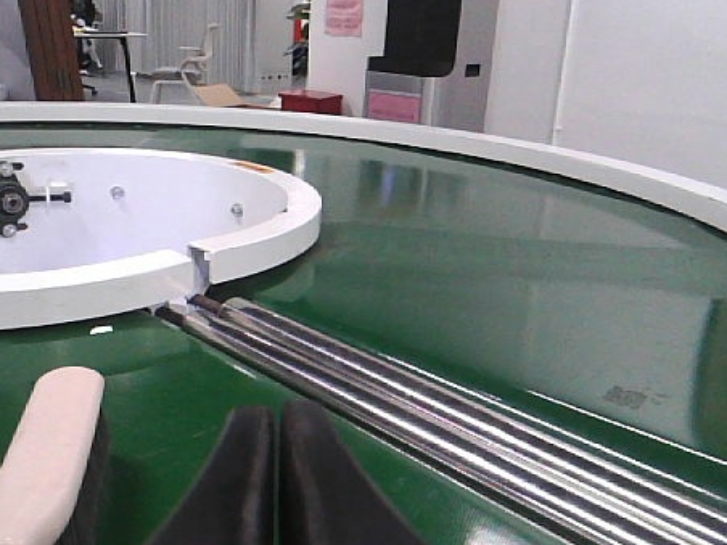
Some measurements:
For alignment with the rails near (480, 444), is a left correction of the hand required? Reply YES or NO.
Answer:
NO.
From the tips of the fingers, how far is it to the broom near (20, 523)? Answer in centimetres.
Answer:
Approx. 22.2 centimetres.
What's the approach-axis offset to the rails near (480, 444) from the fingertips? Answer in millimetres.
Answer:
Approx. 311 millimetres.
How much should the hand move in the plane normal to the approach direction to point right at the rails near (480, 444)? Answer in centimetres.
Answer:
13.1 centimetres to the right, then 20.6 centimetres down.
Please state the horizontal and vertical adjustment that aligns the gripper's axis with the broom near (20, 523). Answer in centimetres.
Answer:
9.4 centimetres to the left, then 13.3 centimetres down.
